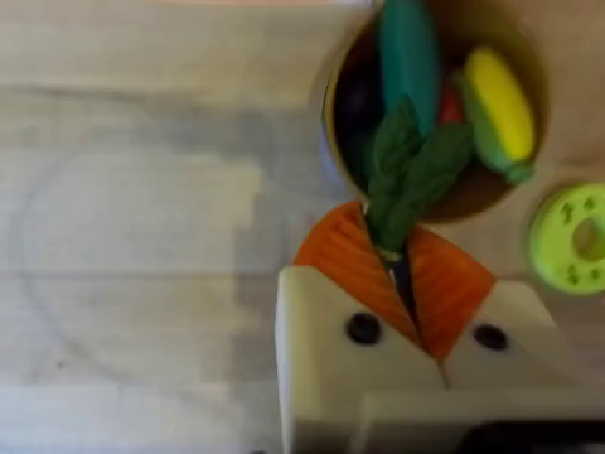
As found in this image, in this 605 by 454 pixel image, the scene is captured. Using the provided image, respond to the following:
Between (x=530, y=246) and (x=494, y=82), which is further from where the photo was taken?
(x=530, y=246)

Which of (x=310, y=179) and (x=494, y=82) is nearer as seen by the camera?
(x=494, y=82)

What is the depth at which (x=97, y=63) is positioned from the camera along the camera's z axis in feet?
1.179

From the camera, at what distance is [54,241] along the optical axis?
354mm

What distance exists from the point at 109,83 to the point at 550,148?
0.379 m

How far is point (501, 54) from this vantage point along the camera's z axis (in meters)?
0.338

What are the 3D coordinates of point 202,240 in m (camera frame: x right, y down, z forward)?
(-0.083, 0.011, 0.374)

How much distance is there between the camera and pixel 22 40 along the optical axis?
0.350 meters

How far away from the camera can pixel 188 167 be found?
372 millimetres

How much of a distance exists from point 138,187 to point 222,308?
0.121m

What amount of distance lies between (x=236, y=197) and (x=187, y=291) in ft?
0.289

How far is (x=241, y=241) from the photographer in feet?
1.243

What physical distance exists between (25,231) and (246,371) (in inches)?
8.34

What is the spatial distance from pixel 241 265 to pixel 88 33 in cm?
22.4

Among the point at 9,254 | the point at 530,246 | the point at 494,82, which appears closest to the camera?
the point at 494,82

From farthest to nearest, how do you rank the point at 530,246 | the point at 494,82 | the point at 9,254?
the point at 530,246
the point at 9,254
the point at 494,82

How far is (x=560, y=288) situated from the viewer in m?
0.402

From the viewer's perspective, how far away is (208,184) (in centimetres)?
37.5

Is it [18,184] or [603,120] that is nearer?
[18,184]

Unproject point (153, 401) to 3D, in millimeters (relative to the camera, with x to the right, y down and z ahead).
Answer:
(-122, 142, 364)

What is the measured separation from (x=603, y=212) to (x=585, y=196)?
0.020 meters

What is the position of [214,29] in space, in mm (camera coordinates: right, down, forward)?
(-72, -162, 373)

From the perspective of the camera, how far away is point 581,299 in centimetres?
42.6
